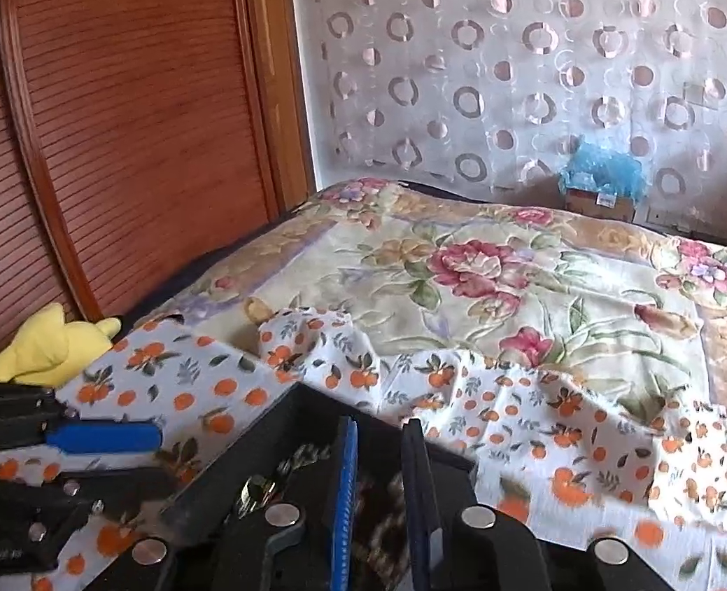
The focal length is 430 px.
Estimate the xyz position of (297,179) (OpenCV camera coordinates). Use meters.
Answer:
(-0.347, -0.606, 2.182)

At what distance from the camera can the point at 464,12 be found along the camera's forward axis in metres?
1.554

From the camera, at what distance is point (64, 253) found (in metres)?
0.770

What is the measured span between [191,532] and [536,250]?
1061 mm

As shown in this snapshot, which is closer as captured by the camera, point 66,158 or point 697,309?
point 66,158

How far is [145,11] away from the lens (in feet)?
2.538

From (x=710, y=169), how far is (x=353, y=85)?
5.623 ft

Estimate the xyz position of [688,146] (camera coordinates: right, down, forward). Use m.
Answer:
(1.344, -0.657, 1.350)

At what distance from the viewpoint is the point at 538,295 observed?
89.6 centimetres

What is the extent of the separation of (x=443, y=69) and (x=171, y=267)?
4.775 ft

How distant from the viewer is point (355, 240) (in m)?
1.184

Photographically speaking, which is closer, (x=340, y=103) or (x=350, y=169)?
(x=340, y=103)

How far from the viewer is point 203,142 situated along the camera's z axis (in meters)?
1.066

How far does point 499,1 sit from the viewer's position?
4.773 feet

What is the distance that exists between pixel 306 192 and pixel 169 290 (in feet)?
4.664

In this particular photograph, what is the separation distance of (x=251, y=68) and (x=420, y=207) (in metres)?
0.681

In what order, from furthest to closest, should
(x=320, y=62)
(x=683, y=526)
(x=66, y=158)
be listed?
(x=320, y=62) → (x=66, y=158) → (x=683, y=526)

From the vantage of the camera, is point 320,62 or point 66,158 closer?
point 66,158

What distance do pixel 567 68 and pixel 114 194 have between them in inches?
67.68

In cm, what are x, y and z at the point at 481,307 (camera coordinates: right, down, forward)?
(24.5, 2.4, 87.9)

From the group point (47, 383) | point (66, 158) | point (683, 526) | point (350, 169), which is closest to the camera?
point (683, 526)

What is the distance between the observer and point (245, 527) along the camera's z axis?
0.070 m

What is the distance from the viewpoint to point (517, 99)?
1674 mm
